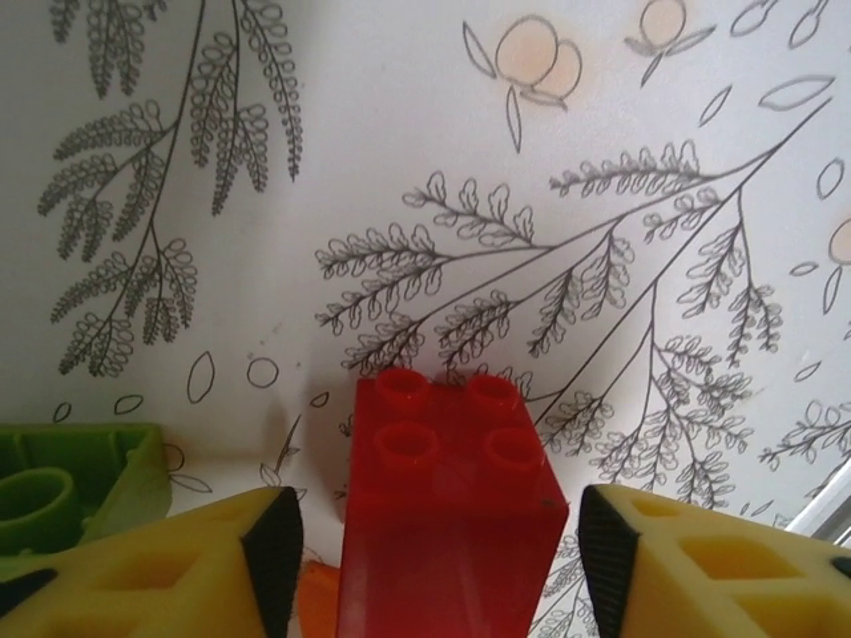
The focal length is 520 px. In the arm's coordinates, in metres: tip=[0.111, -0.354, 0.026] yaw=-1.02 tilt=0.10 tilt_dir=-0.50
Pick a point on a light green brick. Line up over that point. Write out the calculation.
Light green brick: pixel (60, 487)
Spot straight below the gripper: (439, 509)
Error right in the image ~ -0.062 m
Error up in the image ~ 0.011 m
Image right, in the arm's axes = (cos(yaw), sin(yaw)) = (cos(-1.02), sin(-1.02)) = (0.523, -0.852)
Image up, in the arm's axes = (-sin(yaw), cos(yaw)) = (0.852, 0.523)
Move = error right * image right + error up * image up = -0.062 * (0.523, -0.852) + 0.011 * (0.852, 0.523) = (-0.023, 0.059) m
New position = tip + move = (0.111, -0.354) + (-0.023, 0.059) = (0.088, -0.295) m
Distance to move = sqrt((-0.023)**2 + 0.059**2) = 0.063 m
Already lined up (within 0.02 m)? 0.063 >= 0.02, so no
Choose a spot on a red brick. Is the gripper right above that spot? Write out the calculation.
Red brick: pixel (446, 519)
Spot straight below the gripper: (439, 509)
Error right in the image ~ -0.001 m
Error up in the image ~ 0.016 m
Image right, in the arm's axes = (cos(yaw), sin(yaw)) = (cos(-1.02), sin(-1.02)) = (0.523, -0.852)
Image up, in the arm's axes = (-sin(yaw), cos(yaw)) = (0.852, 0.523)
Move = error right * image right + error up * image up = -0.001 * (0.523, -0.852) + 0.016 * (0.852, 0.523) = (0.013, 0.009) m
New position = tip + move = (0.111, -0.354) + (0.013, 0.009) = (0.124, -0.345) m
Distance to move = sqrt(0.013**2 + 0.009**2) = 0.016 m
Lined up (within 0.02 m)? 0.016 < 0.02, so yes
